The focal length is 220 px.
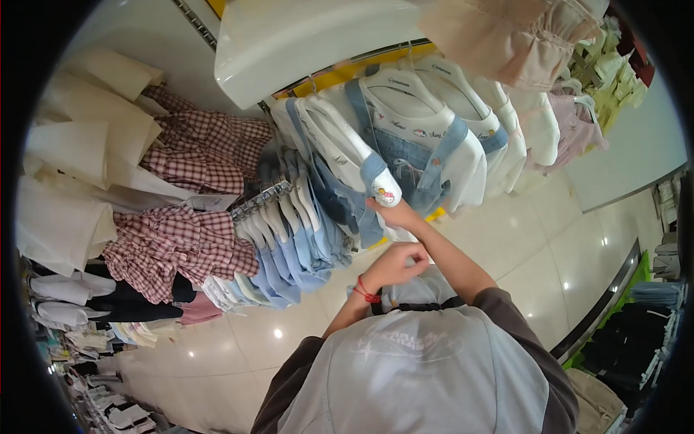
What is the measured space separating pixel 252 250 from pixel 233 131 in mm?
262

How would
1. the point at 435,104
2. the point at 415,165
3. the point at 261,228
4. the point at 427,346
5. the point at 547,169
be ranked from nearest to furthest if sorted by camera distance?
the point at 427,346
the point at 435,104
the point at 415,165
the point at 261,228
the point at 547,169

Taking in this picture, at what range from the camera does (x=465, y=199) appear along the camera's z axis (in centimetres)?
45.8

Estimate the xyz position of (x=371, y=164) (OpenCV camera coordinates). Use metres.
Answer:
(0.024, -0.092, 0.322)

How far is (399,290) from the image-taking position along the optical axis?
1.444 ft

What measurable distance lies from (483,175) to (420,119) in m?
0.167

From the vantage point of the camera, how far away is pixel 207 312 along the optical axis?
1064mm

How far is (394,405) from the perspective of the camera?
0.162m

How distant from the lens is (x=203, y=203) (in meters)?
0.347

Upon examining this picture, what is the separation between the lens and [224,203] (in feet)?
1.328

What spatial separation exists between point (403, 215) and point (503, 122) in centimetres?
27.6

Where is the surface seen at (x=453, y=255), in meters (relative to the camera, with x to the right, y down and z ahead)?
(0.166, 0.048, 0.350)

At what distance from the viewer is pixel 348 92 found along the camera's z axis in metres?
0.345

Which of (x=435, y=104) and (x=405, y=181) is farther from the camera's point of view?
(x=405, y=181)

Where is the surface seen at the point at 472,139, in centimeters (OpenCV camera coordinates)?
(19.4, -14.5, 31.2)

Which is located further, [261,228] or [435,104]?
[261,228]

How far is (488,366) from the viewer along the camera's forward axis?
0.532 ft

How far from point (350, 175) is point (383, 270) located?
0.618 ft

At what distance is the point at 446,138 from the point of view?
13.17 inches

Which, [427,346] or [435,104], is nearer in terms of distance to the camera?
[427,346]

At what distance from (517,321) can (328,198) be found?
620 millimetres

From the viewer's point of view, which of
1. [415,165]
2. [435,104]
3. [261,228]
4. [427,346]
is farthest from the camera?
[261,228]

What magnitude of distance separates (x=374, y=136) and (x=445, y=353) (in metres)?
0.412
